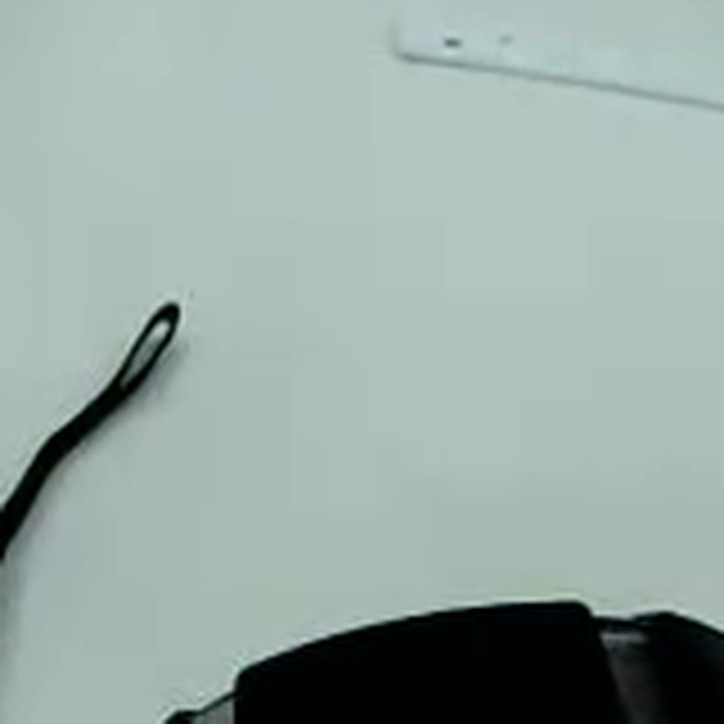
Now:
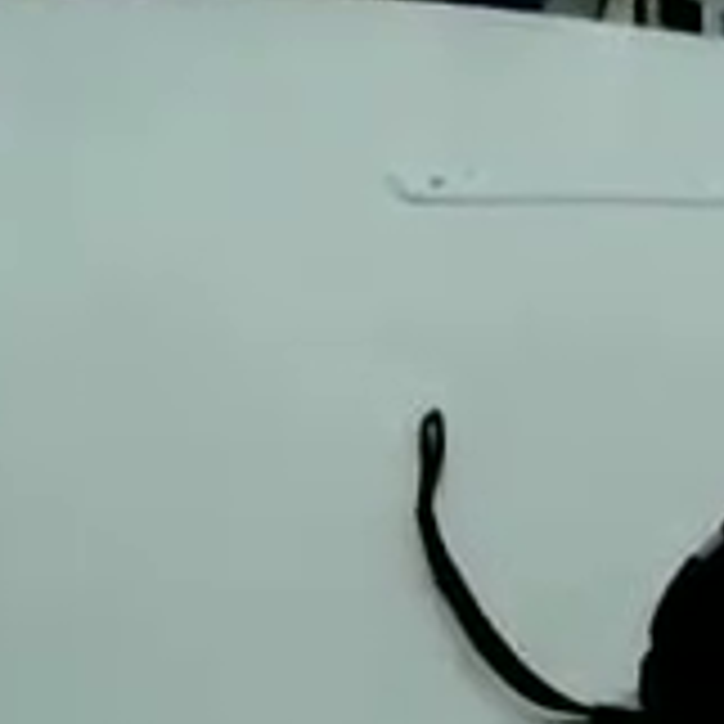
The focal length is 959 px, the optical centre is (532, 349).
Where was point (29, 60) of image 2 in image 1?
out of view
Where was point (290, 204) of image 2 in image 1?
[237, 39]
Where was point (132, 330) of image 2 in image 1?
out of view
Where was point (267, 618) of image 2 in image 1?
out of view
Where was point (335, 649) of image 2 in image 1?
out of view
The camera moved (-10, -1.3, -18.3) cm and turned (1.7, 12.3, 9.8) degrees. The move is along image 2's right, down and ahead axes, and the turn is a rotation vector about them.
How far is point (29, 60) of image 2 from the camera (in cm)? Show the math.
Match in image 1: out of view, so can't triangulate
Depth by eye ≈ 71.8 cm
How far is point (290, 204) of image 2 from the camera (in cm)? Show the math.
Match in image 1: (237, 39)
Lens distortion: too large to triangulate
Depth by eye ≈ 56.7 cm
